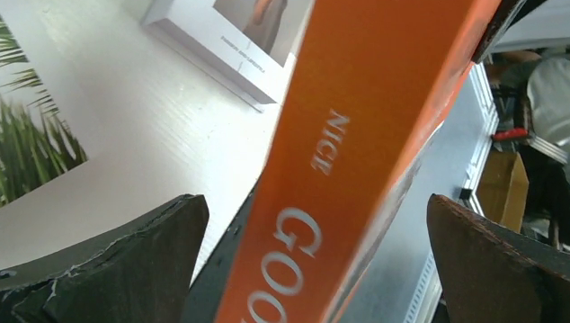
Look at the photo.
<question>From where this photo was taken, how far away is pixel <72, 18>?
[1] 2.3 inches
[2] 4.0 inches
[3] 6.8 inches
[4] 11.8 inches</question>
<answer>4</answer>
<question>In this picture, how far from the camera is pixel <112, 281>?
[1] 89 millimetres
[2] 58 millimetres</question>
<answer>1</answer>
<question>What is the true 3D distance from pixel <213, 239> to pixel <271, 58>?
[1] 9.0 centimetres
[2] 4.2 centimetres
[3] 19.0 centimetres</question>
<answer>3</answer>
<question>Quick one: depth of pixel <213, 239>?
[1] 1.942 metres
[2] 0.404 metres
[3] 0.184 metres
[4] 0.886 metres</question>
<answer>2</answer>
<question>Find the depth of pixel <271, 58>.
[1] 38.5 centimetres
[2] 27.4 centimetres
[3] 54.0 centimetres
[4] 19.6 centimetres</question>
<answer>1</answer>
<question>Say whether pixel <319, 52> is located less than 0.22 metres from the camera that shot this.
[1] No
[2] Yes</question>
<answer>2</answer>
